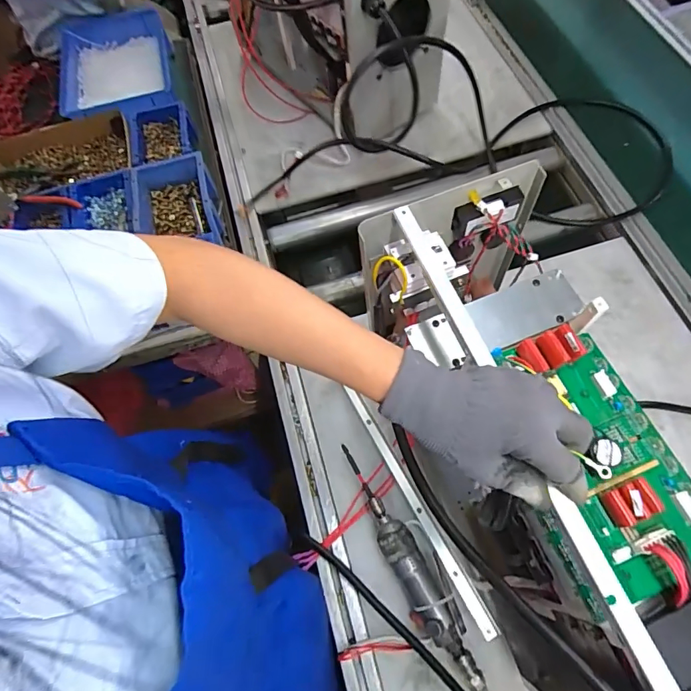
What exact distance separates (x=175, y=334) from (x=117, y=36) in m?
0.780

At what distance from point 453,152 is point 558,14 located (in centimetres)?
56.7

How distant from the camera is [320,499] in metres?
0.649

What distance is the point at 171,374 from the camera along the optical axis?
37.02 inches

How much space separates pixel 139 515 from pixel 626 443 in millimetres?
380

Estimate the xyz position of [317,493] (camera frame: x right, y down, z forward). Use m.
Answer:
(-0.037, 0.204, 0.653)

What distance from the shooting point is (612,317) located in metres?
0.703

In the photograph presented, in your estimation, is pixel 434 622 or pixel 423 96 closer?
pixel 434 622

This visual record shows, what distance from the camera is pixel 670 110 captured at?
948 mm

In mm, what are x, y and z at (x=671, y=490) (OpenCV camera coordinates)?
(265, 117, 370)

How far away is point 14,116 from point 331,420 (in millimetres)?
913

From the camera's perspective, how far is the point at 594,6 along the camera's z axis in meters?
1.073

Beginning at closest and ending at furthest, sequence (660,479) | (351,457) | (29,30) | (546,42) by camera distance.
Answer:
(660,479) < (351,457) < (546,42) < (29,30)

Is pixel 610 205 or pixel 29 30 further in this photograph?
pixel 29 30

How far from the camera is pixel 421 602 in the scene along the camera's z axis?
1.797 ft

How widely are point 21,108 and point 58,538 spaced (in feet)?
3.442

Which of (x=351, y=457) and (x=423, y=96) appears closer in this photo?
(x=351, y=457)

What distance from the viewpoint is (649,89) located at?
978mm

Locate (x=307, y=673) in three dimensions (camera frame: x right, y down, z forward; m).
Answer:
(-0.039, 0.346, 0.508)

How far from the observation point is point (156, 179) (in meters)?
0.788

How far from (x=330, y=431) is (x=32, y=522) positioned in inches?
17.94

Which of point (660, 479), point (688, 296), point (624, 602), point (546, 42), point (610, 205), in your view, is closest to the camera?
point (624, 602)

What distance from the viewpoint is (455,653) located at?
534 millimetres
